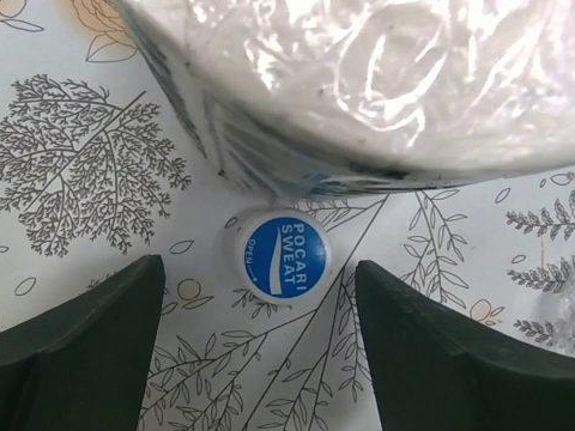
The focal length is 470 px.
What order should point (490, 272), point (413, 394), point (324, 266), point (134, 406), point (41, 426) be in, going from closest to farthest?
point (41, 426)
point (413, 394)
point (134, 406)
point (324, 266)
point (490, 272)

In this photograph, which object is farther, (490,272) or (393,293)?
(490,272)

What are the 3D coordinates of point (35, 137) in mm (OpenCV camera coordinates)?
(-80, -25, 144)

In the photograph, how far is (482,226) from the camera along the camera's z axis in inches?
6.44

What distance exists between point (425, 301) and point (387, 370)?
20 mm

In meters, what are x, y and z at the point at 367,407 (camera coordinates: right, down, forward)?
(0.027, 0.065, 0.160)

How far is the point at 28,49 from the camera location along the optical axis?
0.143 meters

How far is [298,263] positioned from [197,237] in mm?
35

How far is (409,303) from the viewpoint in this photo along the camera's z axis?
10.5cm

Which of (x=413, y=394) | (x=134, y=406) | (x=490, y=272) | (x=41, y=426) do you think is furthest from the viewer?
(x=490, y=272)

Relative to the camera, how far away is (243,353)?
155 millimetres

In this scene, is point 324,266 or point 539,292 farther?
point 539,292

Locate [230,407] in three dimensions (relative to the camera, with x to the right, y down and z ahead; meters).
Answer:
(-0.019, 0.064, 0.155)

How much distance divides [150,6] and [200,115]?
0.090 feet

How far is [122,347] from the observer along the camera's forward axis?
0.110 m

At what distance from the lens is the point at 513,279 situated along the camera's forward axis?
0.165 m

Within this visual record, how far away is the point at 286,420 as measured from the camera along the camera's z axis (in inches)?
6.19

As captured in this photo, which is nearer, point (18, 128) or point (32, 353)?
point (32, 353)

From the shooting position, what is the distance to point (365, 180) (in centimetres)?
6.6

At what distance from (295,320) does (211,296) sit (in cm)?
2.9

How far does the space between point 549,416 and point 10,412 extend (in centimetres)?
7.1

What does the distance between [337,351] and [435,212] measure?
57 millimetres

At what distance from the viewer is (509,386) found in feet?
0.197
